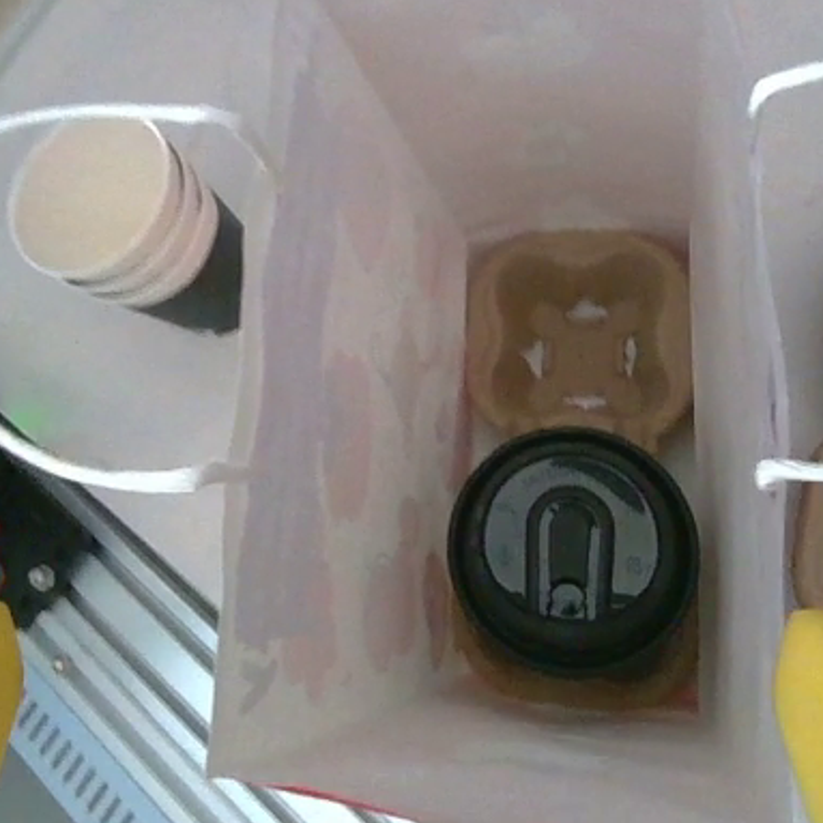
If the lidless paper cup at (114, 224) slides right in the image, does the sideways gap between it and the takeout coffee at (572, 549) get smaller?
Yes
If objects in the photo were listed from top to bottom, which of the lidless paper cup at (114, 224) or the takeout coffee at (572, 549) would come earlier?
The lidless paper cup
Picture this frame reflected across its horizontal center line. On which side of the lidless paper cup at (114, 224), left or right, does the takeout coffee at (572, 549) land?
Right
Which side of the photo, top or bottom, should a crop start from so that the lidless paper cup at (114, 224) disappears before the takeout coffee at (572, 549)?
Top
